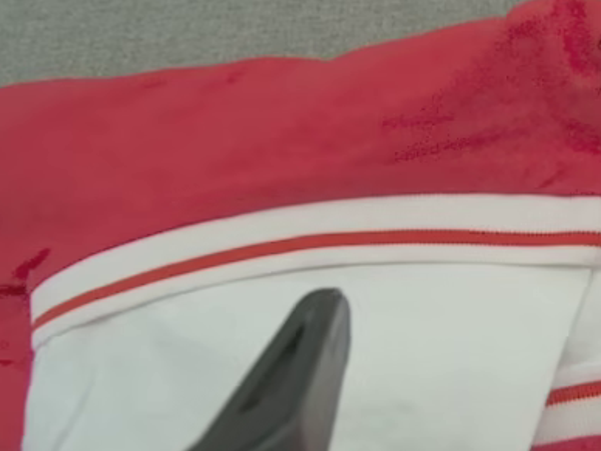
| distance camera to the spot at pixel 116,158 | 226 mm |
| the spot at pixel 536,68 to the spot at pixel 62,448 dist | 152 mm |
| shallower of the spot at pixel 530,183 and the spot at pixel 160,196 | the spot at pixel 530,183 |
| nearer item, the spot at pixel 536,68 vs the spot at pixel 62,448 | the spot at pixel 536,68 |
